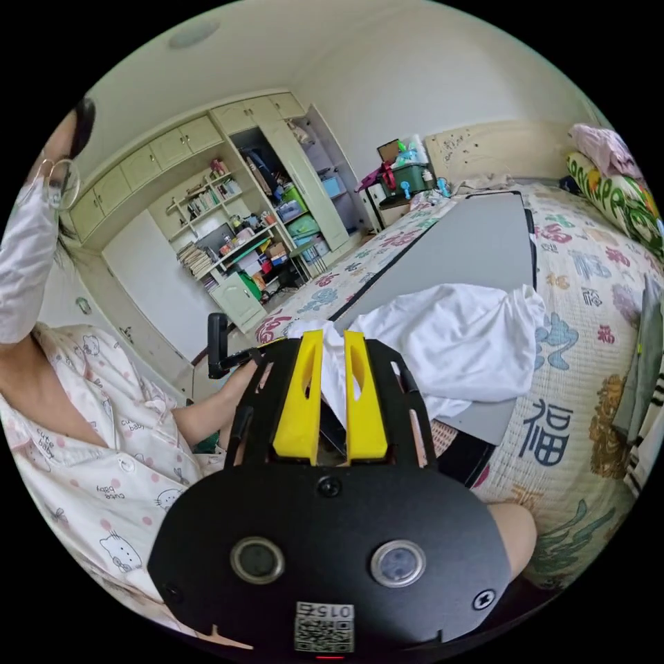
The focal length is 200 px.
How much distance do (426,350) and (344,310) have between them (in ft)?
1.524

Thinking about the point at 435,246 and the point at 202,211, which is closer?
the point at 435,246

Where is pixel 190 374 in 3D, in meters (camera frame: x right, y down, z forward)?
(-2.910, 0.768, 3.422)

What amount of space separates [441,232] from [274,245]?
3267mm

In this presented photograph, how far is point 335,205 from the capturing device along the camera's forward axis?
12.933ft

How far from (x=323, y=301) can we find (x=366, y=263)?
0.382 meters

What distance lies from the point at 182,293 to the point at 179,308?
0.330m

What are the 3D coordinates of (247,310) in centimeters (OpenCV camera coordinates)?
(-150.4, -50.3, 337.7)

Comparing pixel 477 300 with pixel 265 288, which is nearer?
pixel 477 300

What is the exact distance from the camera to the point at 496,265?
1.751 ft

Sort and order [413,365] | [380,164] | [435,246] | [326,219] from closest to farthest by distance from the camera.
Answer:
[413,365] < [435,246] < [380,164] < [326,219]

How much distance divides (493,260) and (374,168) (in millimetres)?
3737

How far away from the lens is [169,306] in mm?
3225

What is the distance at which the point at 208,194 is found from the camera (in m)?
2.846

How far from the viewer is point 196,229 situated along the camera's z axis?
119.90 inches

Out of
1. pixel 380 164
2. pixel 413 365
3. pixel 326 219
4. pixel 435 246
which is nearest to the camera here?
pixel 413 365

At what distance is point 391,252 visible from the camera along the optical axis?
1.097 m

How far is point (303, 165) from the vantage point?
117.85 inches

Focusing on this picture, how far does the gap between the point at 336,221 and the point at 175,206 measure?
3421mm

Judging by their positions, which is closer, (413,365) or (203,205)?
(413,365)

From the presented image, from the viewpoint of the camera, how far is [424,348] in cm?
41.2

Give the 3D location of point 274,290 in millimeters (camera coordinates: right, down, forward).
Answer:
(-1226, -1029, 4122)

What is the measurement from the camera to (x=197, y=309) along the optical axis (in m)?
3.590
